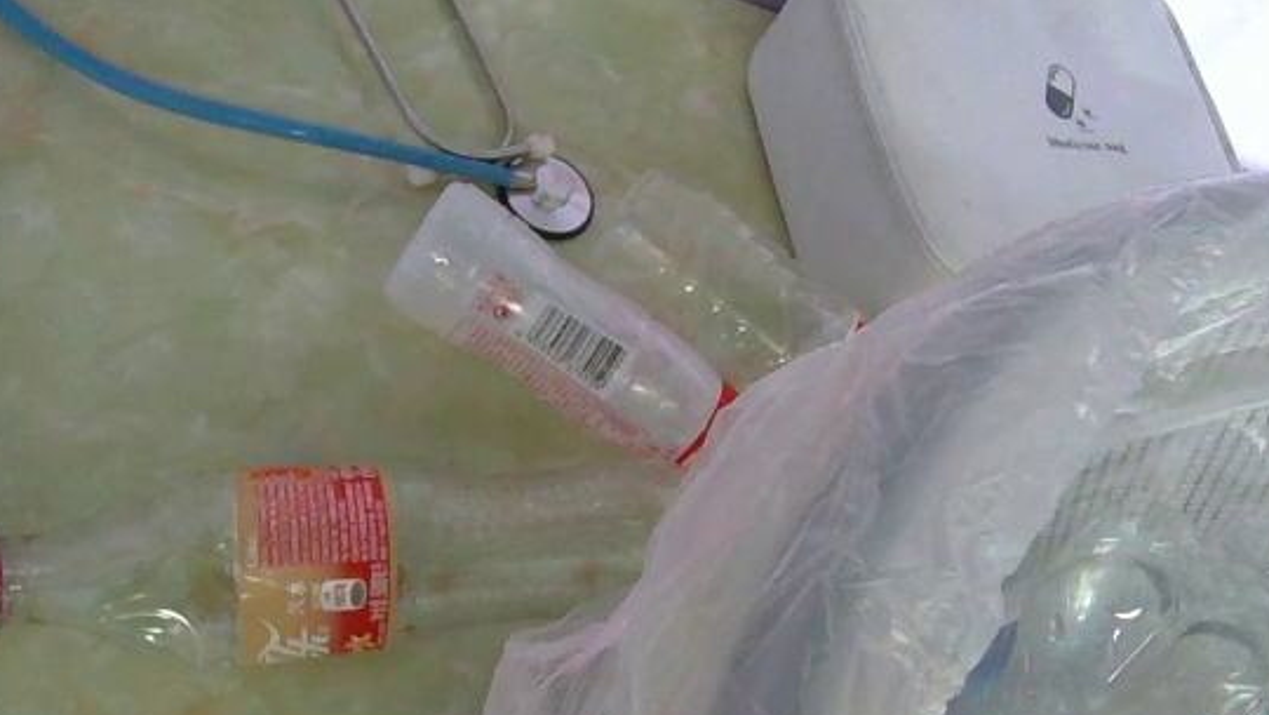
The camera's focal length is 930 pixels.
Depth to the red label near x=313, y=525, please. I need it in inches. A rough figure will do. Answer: Depth: 11 inches.
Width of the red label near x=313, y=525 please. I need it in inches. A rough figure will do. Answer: I'd put it at 2 inches.
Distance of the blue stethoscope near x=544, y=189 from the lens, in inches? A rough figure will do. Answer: Estimated at 16 inches.
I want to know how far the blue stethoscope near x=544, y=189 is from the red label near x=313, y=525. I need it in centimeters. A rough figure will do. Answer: Around 21 centimeters, point to point.
